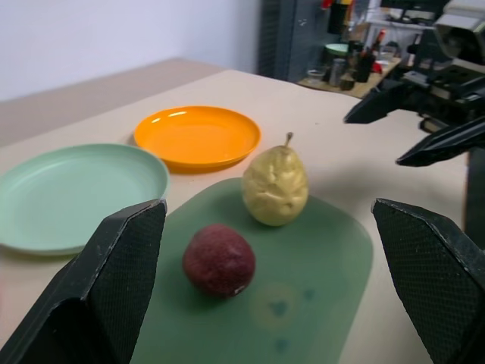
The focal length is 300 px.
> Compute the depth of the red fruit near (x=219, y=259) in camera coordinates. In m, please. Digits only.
0.221
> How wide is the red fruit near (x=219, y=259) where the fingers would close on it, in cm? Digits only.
5.7
